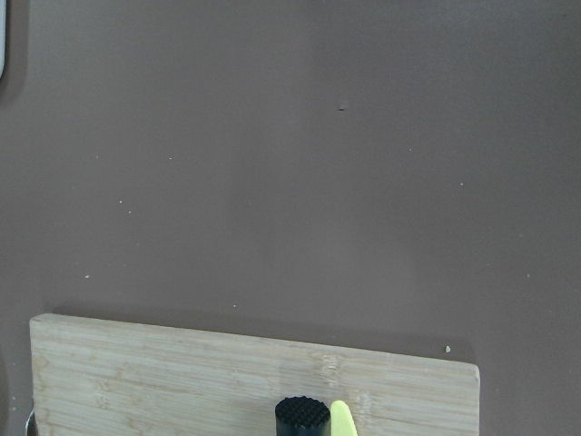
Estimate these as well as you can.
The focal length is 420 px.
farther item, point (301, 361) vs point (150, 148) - Point (150, 148)
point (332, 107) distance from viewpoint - 268 mm
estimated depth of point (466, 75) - 242 mm
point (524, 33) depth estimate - 231 mm
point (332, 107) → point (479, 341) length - 167 mm
